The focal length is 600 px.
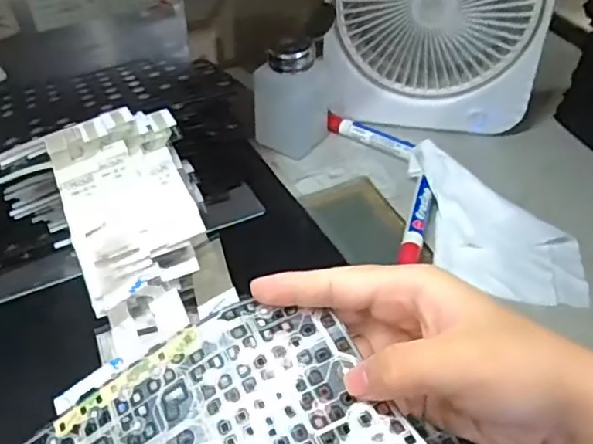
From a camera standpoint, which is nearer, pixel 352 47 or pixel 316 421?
pixel 316 421

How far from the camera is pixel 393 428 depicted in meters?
0.26

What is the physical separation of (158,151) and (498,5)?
1.028 ft

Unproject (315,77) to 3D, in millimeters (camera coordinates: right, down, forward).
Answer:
(17, -130, 546)

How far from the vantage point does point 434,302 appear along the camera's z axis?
0.896 ft

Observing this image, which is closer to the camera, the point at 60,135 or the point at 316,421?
the point at 316,421

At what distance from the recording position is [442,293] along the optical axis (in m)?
0.27

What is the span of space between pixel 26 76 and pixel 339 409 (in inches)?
16.25

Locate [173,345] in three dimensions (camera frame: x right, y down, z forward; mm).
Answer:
(-61, 61, 295)

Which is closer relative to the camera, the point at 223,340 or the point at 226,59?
the point at 223,340

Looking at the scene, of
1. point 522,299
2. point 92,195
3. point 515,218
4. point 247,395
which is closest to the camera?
point 247,395

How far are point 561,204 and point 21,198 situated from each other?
42.5 centimetres

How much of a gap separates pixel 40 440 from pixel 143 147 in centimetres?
20.2

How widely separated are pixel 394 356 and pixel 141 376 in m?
0.13

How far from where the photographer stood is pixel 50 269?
1.546 ft

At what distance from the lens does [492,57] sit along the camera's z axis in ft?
1.79

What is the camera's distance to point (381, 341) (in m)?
0.30

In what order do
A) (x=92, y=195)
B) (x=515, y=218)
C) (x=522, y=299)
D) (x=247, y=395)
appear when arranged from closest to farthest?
(x=247, y=395)
(x=92, y=195)
(x=522, y=299)
(x=515, y=218)

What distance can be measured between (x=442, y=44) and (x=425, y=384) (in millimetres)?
379

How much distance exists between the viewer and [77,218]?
38.2cm

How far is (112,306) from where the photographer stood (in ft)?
1.07

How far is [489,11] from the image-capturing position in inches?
20.57

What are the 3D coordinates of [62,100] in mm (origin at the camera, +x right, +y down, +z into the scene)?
(-185, -96, 469)
